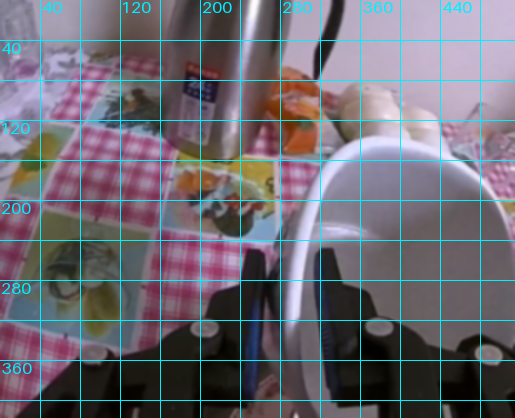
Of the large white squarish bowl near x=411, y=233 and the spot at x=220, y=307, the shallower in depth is the spot at x=220, y=307.
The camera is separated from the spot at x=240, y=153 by 42.2 cm.
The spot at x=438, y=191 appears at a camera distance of 14.3 cm.
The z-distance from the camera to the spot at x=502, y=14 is 44.2 cm.
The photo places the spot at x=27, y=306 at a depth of 25.7 cm.
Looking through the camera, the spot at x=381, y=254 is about 17.1 cm away.
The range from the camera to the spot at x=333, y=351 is 7.7 cm.
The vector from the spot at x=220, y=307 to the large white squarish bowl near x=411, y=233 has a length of 10.9 cm.
